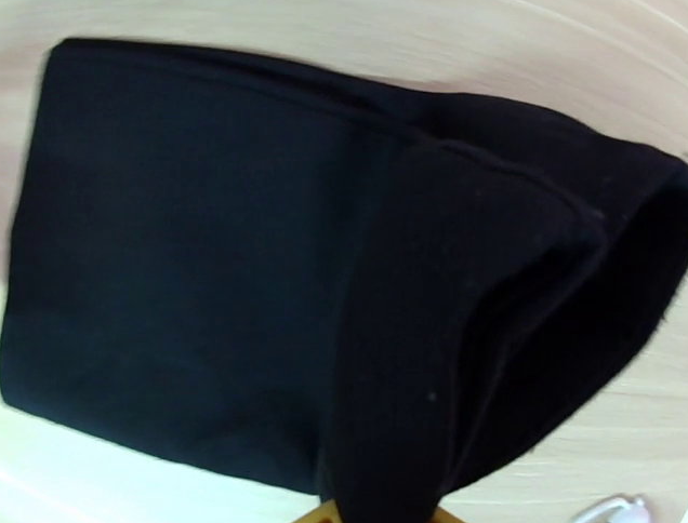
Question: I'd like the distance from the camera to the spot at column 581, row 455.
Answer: 24.2 centimeters from the camera.

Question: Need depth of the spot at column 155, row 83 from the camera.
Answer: Its depth is about 21.7 centimeters.

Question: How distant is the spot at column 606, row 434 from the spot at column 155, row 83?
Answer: About 34.3 centimeters.

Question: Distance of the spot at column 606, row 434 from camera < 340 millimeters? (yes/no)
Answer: yes

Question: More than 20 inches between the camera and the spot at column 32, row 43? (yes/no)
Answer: no

